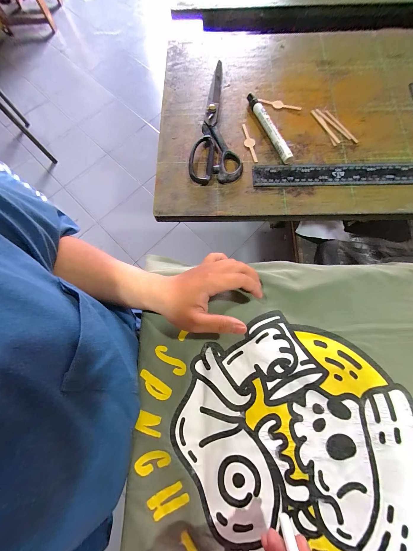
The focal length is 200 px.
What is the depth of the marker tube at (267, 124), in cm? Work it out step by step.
Edges: (249, 93), (290, 162)
True size ≈ 13.4 cm
Size in the image = √((290 - 249)² + (162 - 93)²) = 80 px
Distance from the camera = focal length × true size / size in the image = 200 × 13.4 / 80 = 33.5 cm
